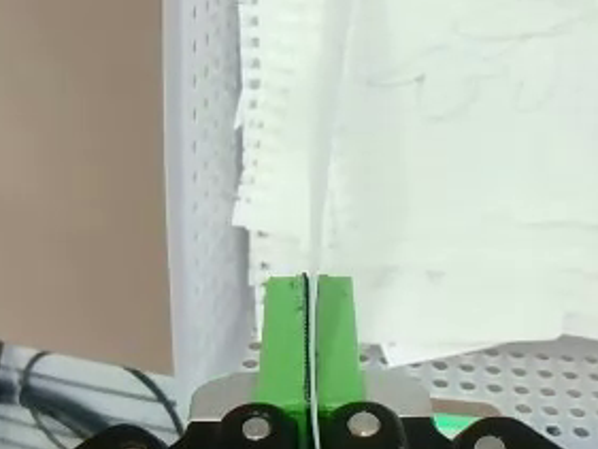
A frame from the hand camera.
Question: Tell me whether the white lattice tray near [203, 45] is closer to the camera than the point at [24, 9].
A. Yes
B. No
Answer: A

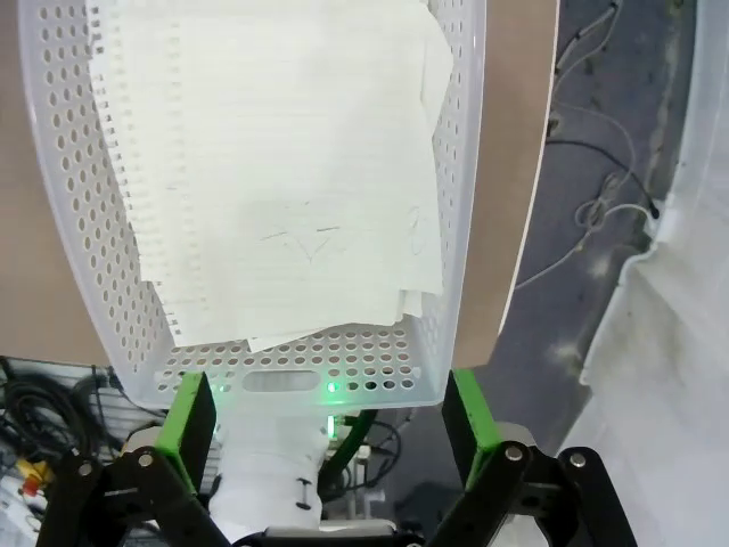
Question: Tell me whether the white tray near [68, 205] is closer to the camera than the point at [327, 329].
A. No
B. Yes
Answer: B

